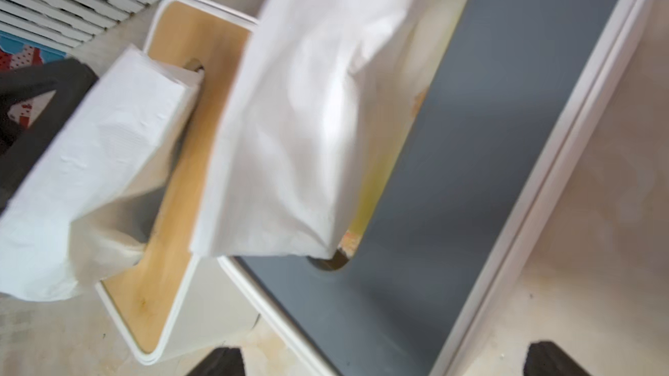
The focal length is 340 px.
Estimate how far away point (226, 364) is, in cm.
8.9
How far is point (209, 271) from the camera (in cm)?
16.4
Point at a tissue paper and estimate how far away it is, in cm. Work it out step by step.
Position in the image: (69, 234)
Endpoints: (29, 299), (179, 68)
Span in the image = √((179 - 29)² + (299 - 68)²) = 275 px
Real span ≈ 12.4 cm
Depth = focal length × real span / span in the image = 340 × 12.4 / 275 = 15.3 cm
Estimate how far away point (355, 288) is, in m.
0.12
